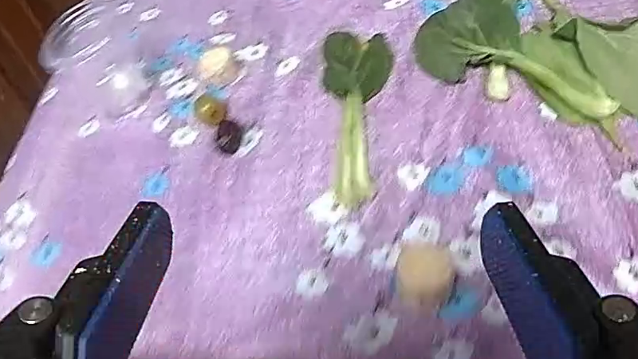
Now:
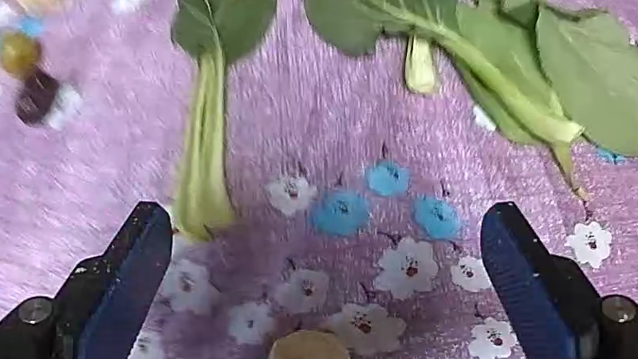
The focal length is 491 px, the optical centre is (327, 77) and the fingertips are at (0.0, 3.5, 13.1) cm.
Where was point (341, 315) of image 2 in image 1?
[449, 247]
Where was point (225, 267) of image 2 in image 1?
[370, 223]
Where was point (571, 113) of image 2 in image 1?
[614, 96]
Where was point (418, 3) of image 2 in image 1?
[492, 39]
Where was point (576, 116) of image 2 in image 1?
[618, 98]
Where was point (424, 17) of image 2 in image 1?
[498, 47]
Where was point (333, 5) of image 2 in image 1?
[434, 50]
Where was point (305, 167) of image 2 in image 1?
[422, 157]
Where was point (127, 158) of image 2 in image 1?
[300, 166]
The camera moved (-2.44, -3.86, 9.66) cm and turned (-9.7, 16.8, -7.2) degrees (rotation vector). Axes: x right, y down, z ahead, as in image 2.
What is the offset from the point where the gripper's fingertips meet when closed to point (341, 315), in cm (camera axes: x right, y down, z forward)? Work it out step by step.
In image 1: (449, 247)
Lens distortion: noticeable, but triangulation still works here
With the camera's turn undone = (449, 247) rotated by (9.7, -16.8, 7.2) degrees = (285, 159)
Parallax in y = 159 − 315 = -156 px
Pixels from centre = 159 − 77 = 82 px
Depth = (focal length × move down − pixels from centre × move ahead) ÷ parallax = (491 × (-3.86) − 82 × 9.66) ÷ (-156) = (-1895.26 − 792.12) ÷ (-156) = -2687.38 ÷ (-156) = 17.2 cm
Right of the camera ≈ 0.5 cm
Down from the camera ≈ 9.1 cm
Offset = (right, down, depth) − fingertips = (0.5, 9.1, 17.2) − (0.0, 3.5, 13.1) = (0.5, 5.6, 4.1) cm
If I closed now, would that point be between the fingertips? no
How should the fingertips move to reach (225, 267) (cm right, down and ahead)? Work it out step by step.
In image 1: (370, 223)
Lens distortion: noticeable, but triangulation still works here
With the camera's turn undone = (370, 223) rotated by (9.7, -16.8, 7.2) degrees = (212, 133)
Parallax in y = 133 − 267 = -134 px
Pixels from centre = 133 − 77 = 56 px
Depth = (focal length × move down − pixels from centre × move ahead) ÷ parallax = (491 × (-3.86) − 56 × 9.66) ÷ (-134) = (-1895.26 − 540.96) ÷ (-134) = -2436.22 ÷ (-134) = 18.2 cm
Right of the camera ≈ -4.0 cm
Down from the camera ≈ 7.6 cm
Offset = (right, down, depth) − fingertips = (-4.0, 7.6, 18.2) − (0.0, 3.5, 13.1) = (-4.0, 4.1, 5.1) cm
If I closed now, would that point be between the fingertips? no
